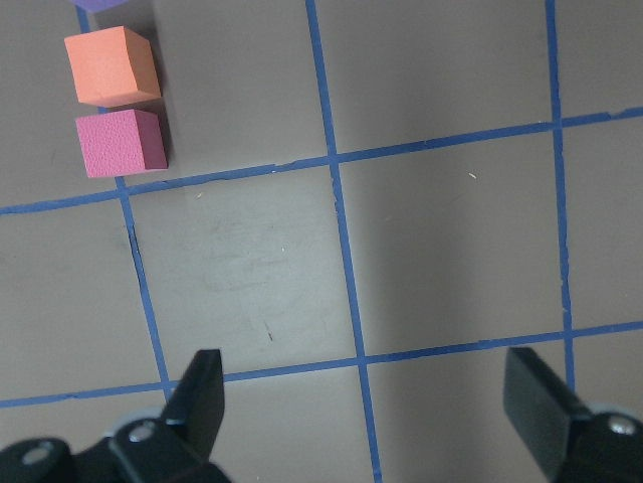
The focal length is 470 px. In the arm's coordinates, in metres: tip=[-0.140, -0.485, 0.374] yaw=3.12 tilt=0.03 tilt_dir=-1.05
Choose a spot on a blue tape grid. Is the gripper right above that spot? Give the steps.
Blue tape grid: pixel (341, 200)
Spot straight below the gripper: (352, 214)
Gap right in the picture ≈ -0.013 m
Gap up in the picture ≈ 0.016 m
Picture right, in the arm's axes = (cos(yaw), sin(yaw)) = (cos(3.12), sin(3.12)) = (-1.000, 0.022)
Picture up, in the arm's axes = (-sin(yaw), cos(yaw)) = (-0.022, -1.000)
Move = gap right · picture right + gap up · picture up = -0.013 · (-1.000, 0.022) + 0.016 · (-0.022, -1.000) = (0.013, -0.016) m
Target = tip + move = (-0.140, -0.485) + (0.013, -0.016) = (-0.127, -0.501) m
Length of the move = √(0.013² + (-0.016)²) = 0.021 m
Lined up (within 0.02 m)? 0.021 ≥ 0.02, so no
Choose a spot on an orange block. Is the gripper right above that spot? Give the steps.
Orange block: pixel (112, 66)
Spot straight below the gripper: (352, 214)
Gap right in the picture ≈ -0.231 m
Gap up in the picture ≈ 0.151 m
Picture right, in the arm's axes = (cos(yaw), sin(yaw)) = (cos(3.12), sin(3.12)) = (-1.000, 0.022)
Picture up, in the arm's axes = (-sin(yaw), cos(yaw)) = (-0.022, -1.000)
Move = gap right · picture right + gap up · picture up = -0.231 · (-1.000, 0.022) + 0.151 · (-0.022, -1.000) = (0.228, -0.156) m
Target = tip + move = (-0.140, -0.485) + (0.228, -0.156) = (0.088, -0.641) m
Length of the move = √(0.228² + (-0.156)²) = 0.276 m
Lined up (within 0.02 m)? 0.276 ≥ 0.02, so no
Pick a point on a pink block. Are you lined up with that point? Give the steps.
Pink block: pixel (121, 143)
Spot straight below the gripper: (352, 214)
Gap right in the picture ≈ -0.228 m
Gap up in the picture ≈ 0.079 m
Picture right, in the arm's axes = (cos(yaw), sin(yaw)) = (cos(3.12), sin(3.12)) = (-1.000, 0.022)
Picture up, in the arm's axes = (-sin(yaw), cos(yaw)) = (-0.022, -1.000)
Move = gap right · picture right + gap up · picture up = -0.228 · (-1.000, 0.022) + 0.079 · (-0.022, -1.000) = (0.226, -0.084) m
Target = tip + move = (-0.140, -0.485) + (0.226, -0.084) = (0.086, -0.569) m
Length of the move = √(0.226² + (-0.084)²) = 0.241 m
Lined up (within 0.02 m)? 0.241 ≥ 0.02, so no
